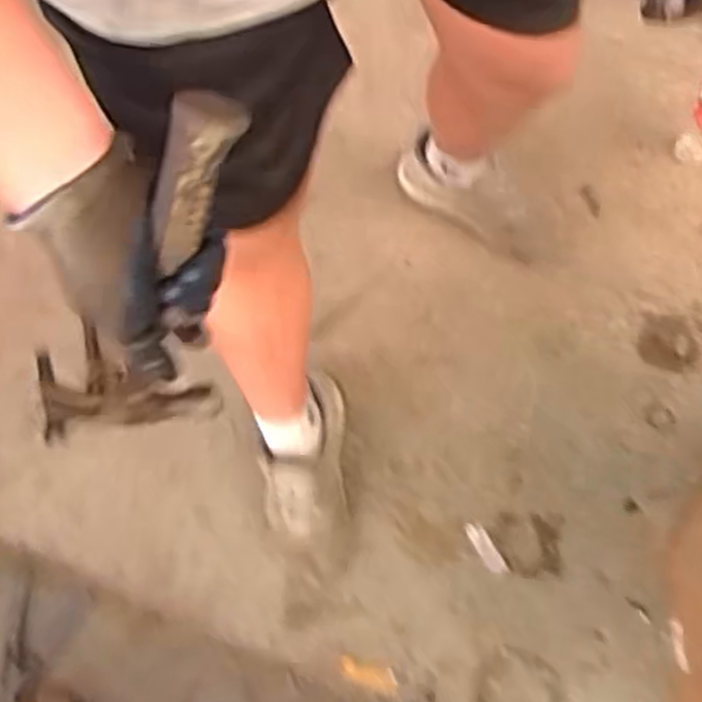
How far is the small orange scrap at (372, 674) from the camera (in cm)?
105.5
